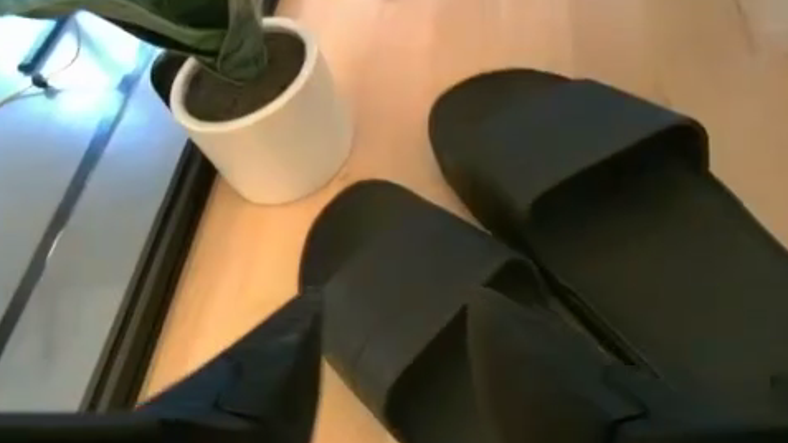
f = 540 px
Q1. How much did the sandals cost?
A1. The photo doesn't show what they cost, so I can't tell.

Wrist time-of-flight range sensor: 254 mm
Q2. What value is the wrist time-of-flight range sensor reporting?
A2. 254 mm

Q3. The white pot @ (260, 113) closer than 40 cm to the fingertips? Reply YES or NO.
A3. YES

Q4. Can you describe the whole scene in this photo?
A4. A pair of black slide sandals sits on a light wood surface, next to a white pot holding a green plant. Along the left side is a dark-framed glass or reflective panel with bright light showing in it. Dark gripper fingers reach in from the bottom edge.

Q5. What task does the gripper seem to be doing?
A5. Probably picking up or arranging the sandals

